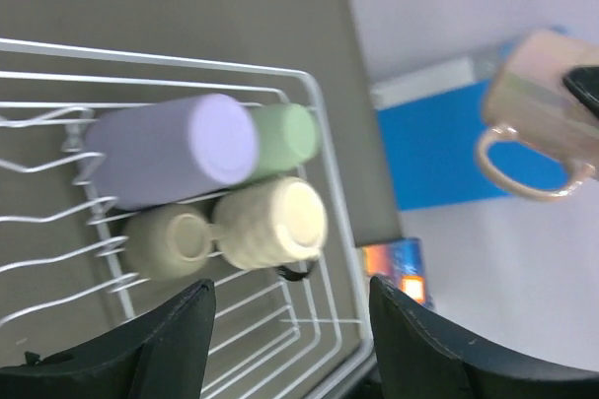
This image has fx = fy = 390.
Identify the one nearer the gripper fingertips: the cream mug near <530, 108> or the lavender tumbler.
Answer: the lavender tumbler
